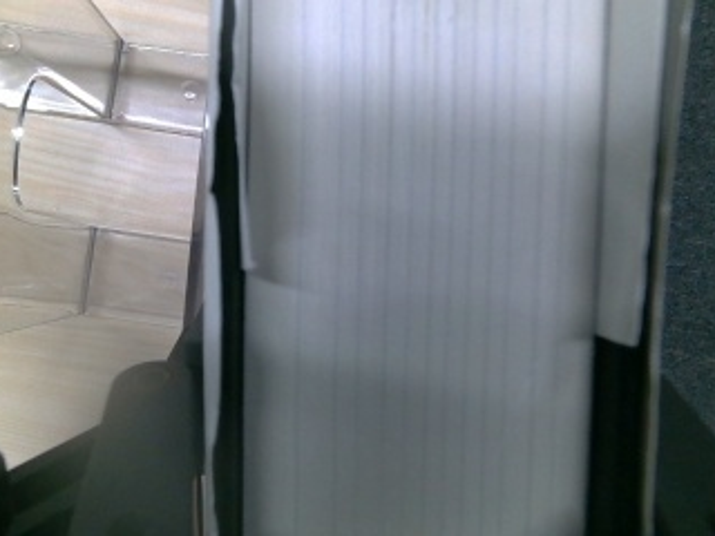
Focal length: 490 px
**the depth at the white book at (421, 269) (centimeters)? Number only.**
6.3

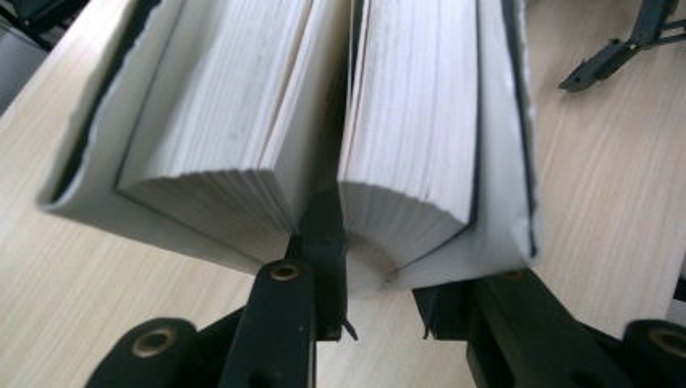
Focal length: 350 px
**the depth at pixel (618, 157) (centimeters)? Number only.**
22.6

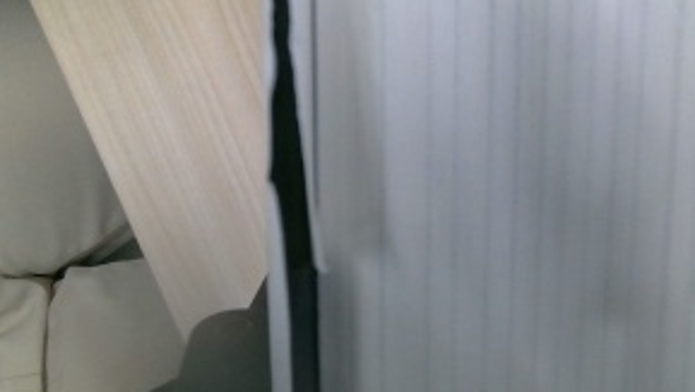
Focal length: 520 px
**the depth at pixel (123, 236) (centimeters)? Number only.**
40.6

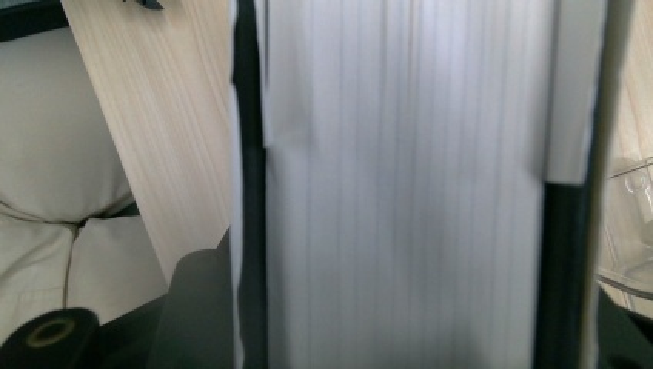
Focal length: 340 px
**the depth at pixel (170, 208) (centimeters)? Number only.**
24.6

